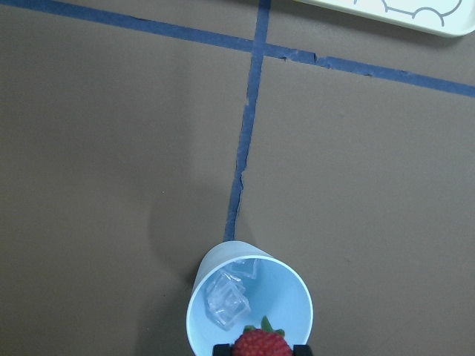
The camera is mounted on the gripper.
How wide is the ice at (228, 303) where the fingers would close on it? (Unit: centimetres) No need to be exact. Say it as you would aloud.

three centimetres

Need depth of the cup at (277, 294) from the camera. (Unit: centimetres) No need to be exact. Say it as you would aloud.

twenty-six centimetres

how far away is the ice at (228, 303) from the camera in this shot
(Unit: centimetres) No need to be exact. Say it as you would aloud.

twenty-seven centimetres

